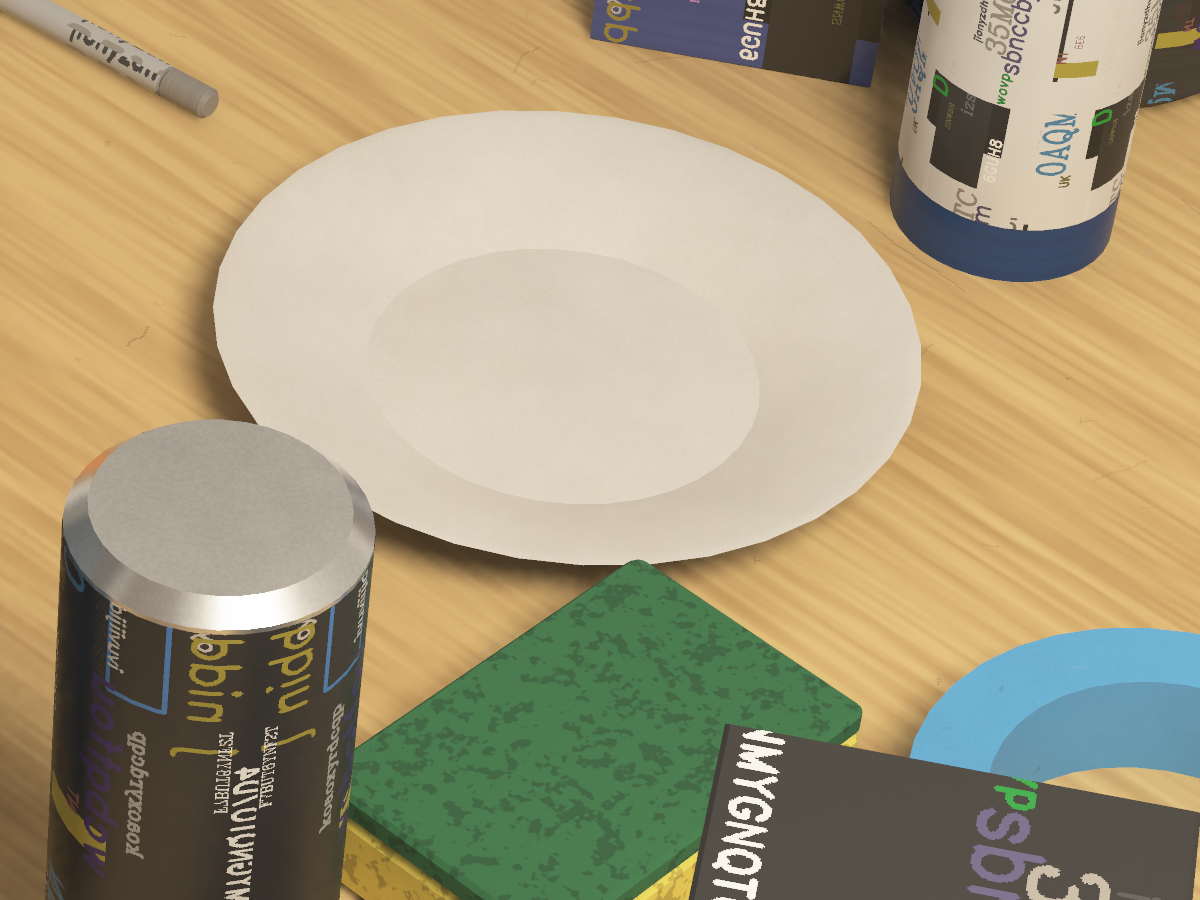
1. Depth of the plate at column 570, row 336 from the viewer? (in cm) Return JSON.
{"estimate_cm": 109.4}
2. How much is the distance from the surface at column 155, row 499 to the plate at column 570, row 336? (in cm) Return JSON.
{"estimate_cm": 26.1}
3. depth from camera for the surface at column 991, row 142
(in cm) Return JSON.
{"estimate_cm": 110.8}
